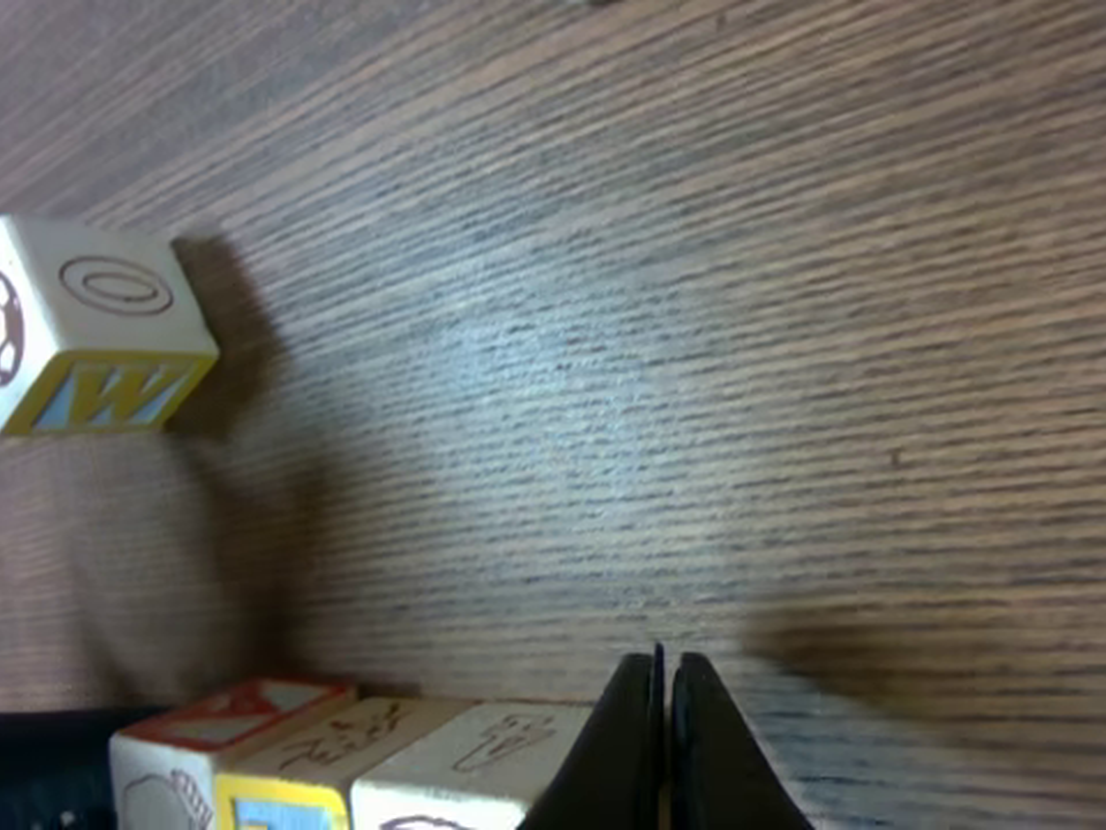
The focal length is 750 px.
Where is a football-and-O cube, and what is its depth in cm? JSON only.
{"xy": [86, 346], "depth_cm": 13.1}
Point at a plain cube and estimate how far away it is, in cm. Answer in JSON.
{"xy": [466, 780], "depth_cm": 9.8}
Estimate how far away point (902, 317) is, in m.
0.10
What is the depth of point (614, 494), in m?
0.12
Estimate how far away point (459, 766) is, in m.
0.10
